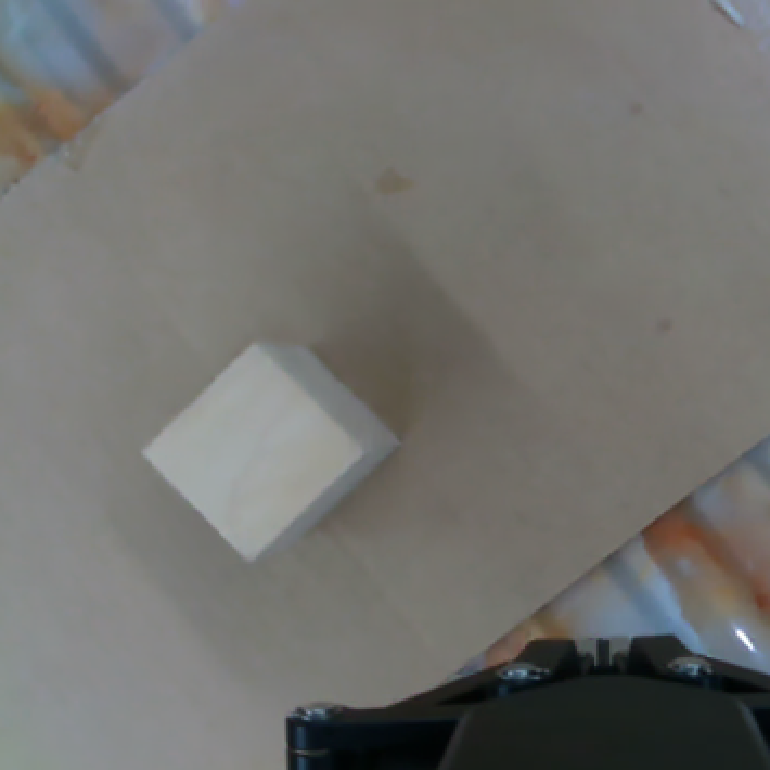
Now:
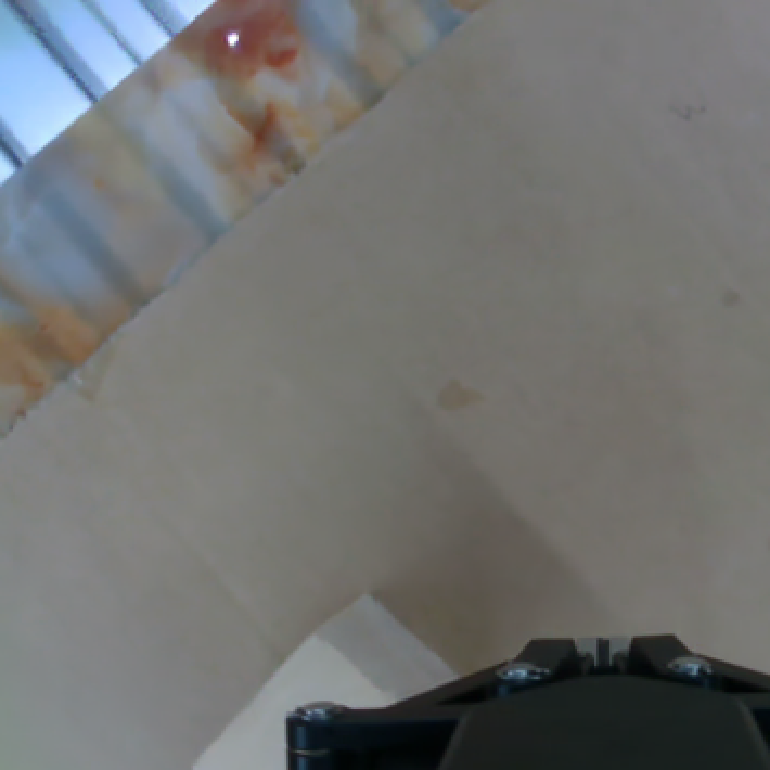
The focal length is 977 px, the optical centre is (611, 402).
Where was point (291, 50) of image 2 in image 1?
out of view
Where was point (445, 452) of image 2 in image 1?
[377, 230]
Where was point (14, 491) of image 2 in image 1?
[3, 246]
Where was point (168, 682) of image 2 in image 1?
[128, 417]
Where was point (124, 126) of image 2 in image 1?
out of view
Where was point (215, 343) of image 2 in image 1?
[183, 126]
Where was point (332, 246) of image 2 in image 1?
[288, 46]
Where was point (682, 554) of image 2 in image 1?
[576, 329]
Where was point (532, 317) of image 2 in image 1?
[458, 117]
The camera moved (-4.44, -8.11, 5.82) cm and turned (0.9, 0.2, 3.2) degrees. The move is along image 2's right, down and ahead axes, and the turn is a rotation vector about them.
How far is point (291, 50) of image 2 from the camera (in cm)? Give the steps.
In image 1: out of view, so can't triangulate
Depth by eye ~ 38.0 cm
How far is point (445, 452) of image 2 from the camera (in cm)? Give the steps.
In image 1: (377, 230)
Lens distortion: small
With the camera's turn undone = (377, 230) rotated by (-0.9, -0.2, -3.2) degrees = (365, 259)
Parallax in y = 259 - 452 = -193 px
Pixels from centre = 259 - 402 = -143 px
Depth = (focal length * move down - pixels from centre * move ahead) / parallax = (977 * (-8.11) - (-143) * 5.82) / (-193) = (-7923.47 - (-832.26)) / (-193) = -7091.21 / (-193) = 36.7 cm
